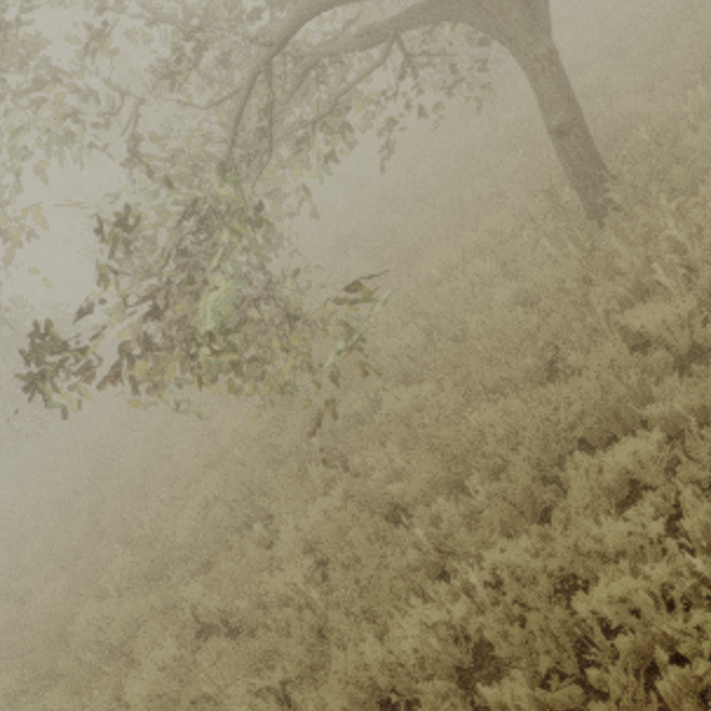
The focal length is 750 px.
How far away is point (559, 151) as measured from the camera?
8.49m

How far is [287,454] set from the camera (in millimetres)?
9160

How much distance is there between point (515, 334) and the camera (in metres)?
7.97

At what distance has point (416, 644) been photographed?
16.2 ft

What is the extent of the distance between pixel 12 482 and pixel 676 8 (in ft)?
60.8

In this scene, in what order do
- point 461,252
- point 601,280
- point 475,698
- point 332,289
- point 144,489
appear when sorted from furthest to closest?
point 332,289 → point 144,489 → point 461,252 → point 601,280 → point 475,698

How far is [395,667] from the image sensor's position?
5.23 meters

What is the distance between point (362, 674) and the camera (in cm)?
506

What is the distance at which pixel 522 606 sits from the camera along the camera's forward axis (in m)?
5.30

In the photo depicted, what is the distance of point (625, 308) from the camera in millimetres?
7418

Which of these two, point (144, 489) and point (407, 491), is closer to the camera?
point (407, 491)

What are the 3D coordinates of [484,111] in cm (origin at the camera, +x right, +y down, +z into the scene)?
(267, -496, 1684)

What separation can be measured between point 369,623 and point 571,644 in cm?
203

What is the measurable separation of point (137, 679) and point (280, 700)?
1.96 m

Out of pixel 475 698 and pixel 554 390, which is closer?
pixel 475 698

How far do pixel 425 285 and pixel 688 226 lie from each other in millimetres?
4164

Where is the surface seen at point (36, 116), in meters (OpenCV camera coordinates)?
(-3.27, -2.36, 8.01)

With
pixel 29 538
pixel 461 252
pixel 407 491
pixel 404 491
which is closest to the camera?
pixel 407 491

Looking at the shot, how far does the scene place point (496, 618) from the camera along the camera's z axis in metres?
5.04

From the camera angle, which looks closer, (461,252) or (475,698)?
(475,698)

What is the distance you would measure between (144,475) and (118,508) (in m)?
1.07

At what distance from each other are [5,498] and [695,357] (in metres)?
18.4

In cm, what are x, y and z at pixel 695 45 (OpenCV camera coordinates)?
(417, -370, 1007)
